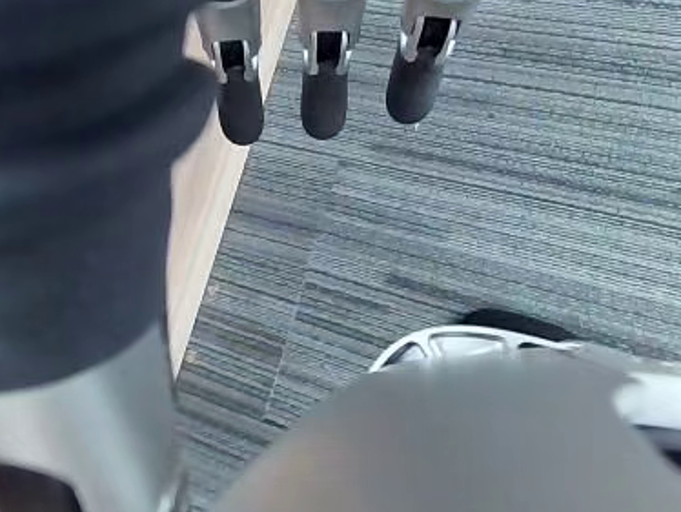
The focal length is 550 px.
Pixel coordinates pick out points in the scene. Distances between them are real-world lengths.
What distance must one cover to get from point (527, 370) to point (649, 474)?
2.44 inches

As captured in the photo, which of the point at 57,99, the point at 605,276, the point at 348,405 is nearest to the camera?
the point at 57,99

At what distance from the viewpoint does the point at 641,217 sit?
57.9cm

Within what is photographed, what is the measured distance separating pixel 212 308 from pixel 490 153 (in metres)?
0.357

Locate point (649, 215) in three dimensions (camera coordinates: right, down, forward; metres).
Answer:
(0.290, -0.039, 0.578)

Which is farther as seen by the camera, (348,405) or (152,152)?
(348,405)

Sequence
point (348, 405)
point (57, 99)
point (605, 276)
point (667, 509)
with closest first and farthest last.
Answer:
point (57, 99), point (667, 509), point (348, 405), point (605, 276)

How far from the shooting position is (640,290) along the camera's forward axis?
1.876ft

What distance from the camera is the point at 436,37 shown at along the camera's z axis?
0.532 ft

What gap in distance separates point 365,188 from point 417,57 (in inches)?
18.18

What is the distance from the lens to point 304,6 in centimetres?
15.2

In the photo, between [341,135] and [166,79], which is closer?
[166,79]

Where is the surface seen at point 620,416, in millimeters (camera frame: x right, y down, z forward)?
(52, 30, 114)

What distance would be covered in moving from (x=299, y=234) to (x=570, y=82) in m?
0.322

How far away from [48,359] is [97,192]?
0.022 m

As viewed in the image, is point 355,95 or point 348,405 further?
point 355,95

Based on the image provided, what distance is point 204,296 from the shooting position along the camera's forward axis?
653mm

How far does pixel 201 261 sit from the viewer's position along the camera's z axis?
63.7 centimetres

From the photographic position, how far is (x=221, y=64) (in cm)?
15.3

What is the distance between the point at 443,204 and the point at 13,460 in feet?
1.892

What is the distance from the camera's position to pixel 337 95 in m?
0.190

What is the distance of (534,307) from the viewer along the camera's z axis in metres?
0.587

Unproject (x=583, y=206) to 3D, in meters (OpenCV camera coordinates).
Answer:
(0.237, -0.049, 0.590)
